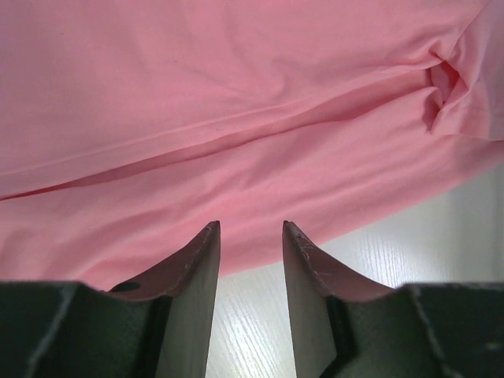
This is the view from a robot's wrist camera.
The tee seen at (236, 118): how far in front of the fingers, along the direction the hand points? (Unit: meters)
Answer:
0.09
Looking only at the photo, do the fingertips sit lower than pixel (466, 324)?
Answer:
no
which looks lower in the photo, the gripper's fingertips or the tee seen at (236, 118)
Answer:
the gripper's fingertips
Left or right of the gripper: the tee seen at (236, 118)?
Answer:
left
